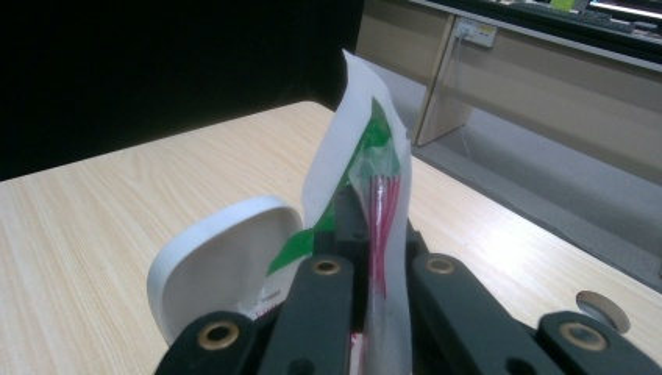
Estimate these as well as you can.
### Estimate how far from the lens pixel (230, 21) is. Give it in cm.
98.8 cm

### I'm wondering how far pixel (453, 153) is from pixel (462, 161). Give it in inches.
3.1 in

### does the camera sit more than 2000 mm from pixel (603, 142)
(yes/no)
no

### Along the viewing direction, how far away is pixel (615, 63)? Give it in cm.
119.6 cm

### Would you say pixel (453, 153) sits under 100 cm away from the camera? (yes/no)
no

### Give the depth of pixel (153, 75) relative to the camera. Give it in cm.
89.0 cm

